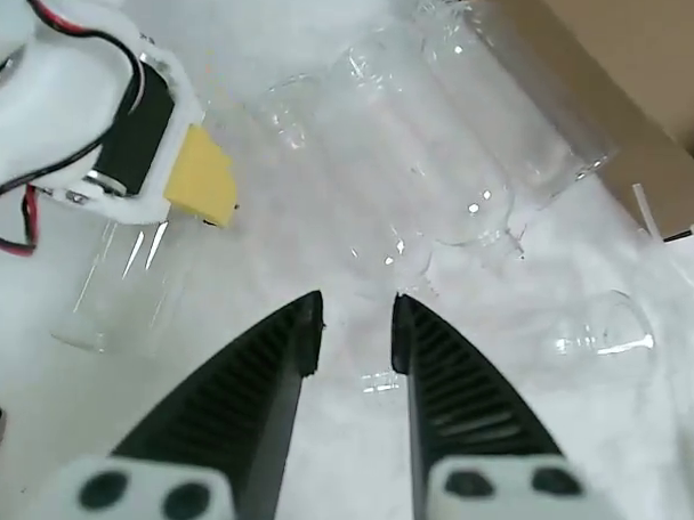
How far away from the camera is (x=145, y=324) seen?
0.818 ft

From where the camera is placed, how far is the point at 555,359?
0.236 meters

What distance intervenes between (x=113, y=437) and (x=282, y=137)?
16.4 centimetres

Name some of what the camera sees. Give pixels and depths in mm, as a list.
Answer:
- loose bottles (443,130): 266 mm

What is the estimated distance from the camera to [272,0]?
11.39 inches

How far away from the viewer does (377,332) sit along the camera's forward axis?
24.4 centimetres

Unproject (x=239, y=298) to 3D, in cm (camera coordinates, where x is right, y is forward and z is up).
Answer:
(-5.2, 25.0, -1.8)

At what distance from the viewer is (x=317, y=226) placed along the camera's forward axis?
257mm

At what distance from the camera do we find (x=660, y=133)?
219 mm

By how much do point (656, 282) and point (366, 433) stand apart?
6.17 inches

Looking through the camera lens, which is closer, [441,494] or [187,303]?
[441,494]

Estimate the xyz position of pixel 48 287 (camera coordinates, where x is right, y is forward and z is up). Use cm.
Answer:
(-14.4, 25.5, -1.3)

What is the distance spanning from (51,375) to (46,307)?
3.3 cm

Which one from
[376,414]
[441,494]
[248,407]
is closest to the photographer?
[441,494]

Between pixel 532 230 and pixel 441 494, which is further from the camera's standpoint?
pixel 532 230

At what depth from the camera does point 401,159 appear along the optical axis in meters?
0.264

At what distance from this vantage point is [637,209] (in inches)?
9.87

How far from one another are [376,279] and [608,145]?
13.3 centimetres
